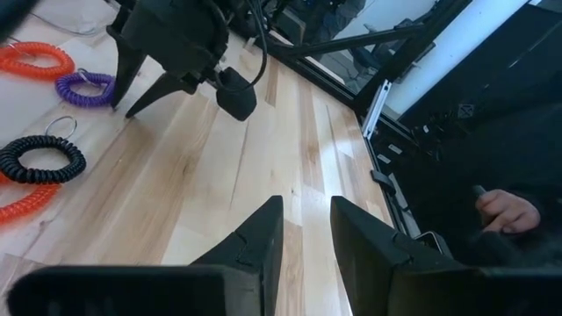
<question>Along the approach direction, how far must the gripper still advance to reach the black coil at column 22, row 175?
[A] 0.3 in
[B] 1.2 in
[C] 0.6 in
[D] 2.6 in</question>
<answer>[D]</answer>
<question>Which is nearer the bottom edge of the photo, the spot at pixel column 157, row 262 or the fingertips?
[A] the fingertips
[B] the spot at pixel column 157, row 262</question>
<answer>[B]</answer>
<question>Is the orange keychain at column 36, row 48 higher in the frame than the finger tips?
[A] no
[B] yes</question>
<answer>[B]</answer>
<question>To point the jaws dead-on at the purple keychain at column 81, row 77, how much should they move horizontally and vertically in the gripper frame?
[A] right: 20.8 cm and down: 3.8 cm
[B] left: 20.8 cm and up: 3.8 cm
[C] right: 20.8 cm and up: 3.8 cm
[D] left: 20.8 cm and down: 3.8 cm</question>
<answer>[B]</answer>
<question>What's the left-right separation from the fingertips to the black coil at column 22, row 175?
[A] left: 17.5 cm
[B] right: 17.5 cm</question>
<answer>[A]</answer>
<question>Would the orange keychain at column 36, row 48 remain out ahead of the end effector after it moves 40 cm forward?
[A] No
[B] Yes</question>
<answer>[A]</answer>
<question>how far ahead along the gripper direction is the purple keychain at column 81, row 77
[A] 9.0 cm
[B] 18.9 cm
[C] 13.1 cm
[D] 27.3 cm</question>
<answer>[B]</answer>
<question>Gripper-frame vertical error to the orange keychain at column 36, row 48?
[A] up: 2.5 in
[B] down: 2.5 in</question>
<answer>[A]</answer>
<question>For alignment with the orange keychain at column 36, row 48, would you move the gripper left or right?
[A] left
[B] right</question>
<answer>[A]</answer>
